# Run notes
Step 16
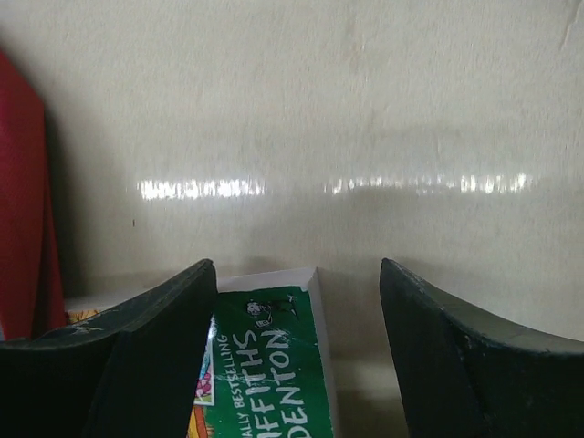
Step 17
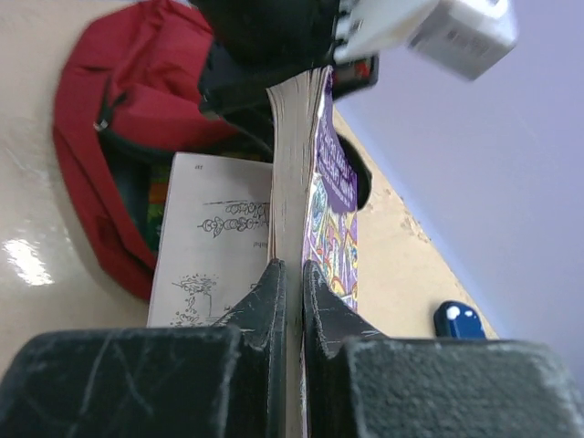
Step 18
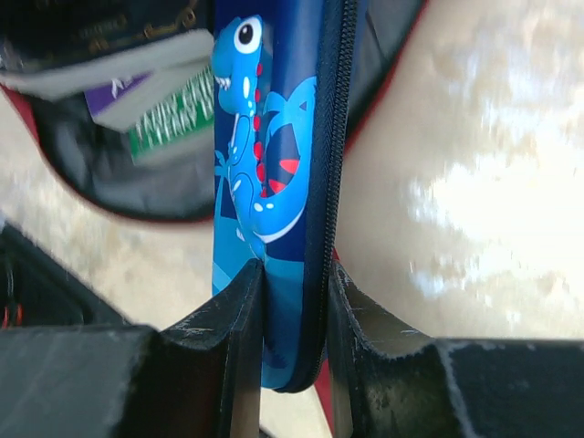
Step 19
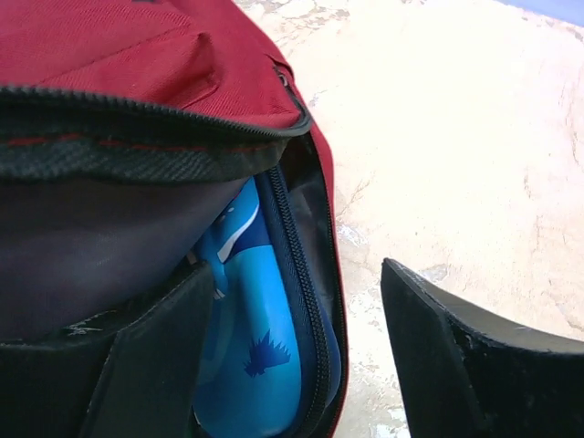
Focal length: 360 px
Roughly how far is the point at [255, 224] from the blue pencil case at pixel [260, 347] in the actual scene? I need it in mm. 44
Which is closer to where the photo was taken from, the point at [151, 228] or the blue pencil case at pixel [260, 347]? point at [151, 228]
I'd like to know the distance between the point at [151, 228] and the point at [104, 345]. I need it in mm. 36
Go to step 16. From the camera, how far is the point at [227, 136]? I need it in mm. 167
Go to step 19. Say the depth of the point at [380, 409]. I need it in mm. 252
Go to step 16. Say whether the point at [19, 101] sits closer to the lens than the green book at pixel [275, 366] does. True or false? false
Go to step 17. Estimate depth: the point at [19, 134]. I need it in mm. 342
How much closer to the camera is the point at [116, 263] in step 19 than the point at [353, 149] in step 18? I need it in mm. 138
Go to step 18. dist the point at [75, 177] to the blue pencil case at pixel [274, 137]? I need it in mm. 190
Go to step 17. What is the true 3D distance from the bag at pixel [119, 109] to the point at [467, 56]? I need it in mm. 281
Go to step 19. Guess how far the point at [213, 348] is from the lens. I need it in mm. 135
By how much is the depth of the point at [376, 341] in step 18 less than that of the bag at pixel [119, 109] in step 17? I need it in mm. 245
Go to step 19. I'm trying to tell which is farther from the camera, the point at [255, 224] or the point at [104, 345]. point at [255, 224]
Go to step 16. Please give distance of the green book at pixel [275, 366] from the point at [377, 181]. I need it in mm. 88
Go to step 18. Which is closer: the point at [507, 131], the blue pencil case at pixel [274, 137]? blue pencil case at pixel [274, 137]
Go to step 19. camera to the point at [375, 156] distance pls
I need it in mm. 327
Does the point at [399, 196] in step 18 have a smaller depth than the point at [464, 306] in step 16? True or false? false
